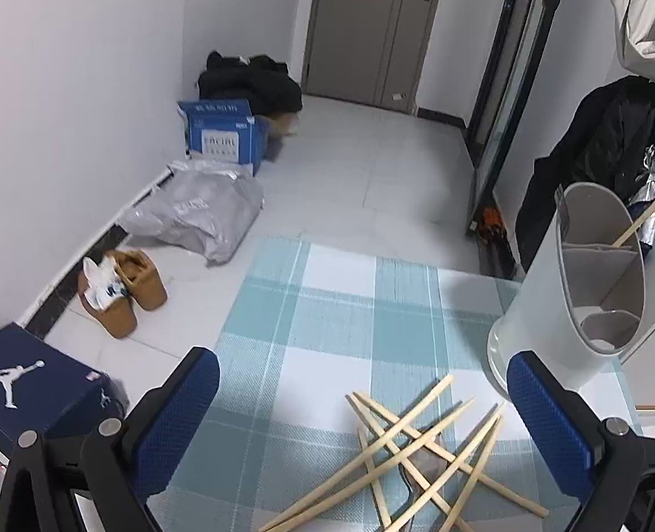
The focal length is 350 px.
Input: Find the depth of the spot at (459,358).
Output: 30.0 cm
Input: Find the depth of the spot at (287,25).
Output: 186.6 cm
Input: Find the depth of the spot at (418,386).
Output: 27.6 cm
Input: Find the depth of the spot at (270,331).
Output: 30.2 cm
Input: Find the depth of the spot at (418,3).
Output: 176.9 cm
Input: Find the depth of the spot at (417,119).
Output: 225.8 cm
